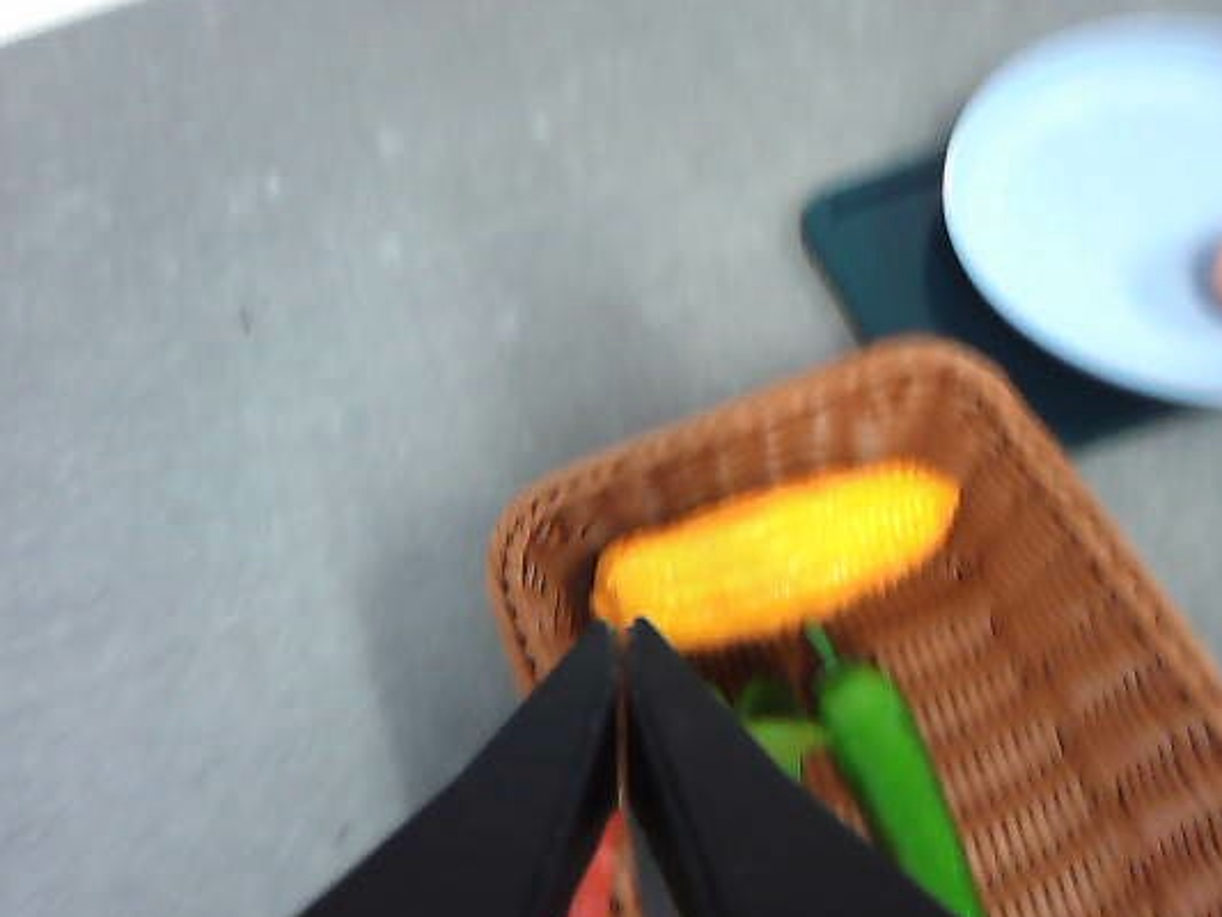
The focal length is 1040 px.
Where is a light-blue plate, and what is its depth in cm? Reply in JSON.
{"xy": [1113, 154], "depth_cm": 50.9}
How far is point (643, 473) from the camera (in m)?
0.381
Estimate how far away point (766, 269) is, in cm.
50.1
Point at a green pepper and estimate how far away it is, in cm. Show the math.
Position in the image: (876, 746)
Edges: (855, 794), (932, 763)
Apparent size = √((932 - 855)² + (794 - 763)²) = 83 px
Physical size ≈ 2.6 cm
Distance = focal length · physical size / apparent size = 1040 · 2.6 / 83 = 32.6 cm
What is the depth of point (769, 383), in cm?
46.6
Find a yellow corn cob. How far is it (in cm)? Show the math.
Position in the image: (766, 562)
Edges: (595, 609), (953, 512)
Apparent size = √((953 - 595)² + (609 - 512)²) = 371 px
Physical size ≈ 13.4 cm
Distance = focal length · physical size / apparent size = 1040 · 13.4 / 371 = 37.6 cm
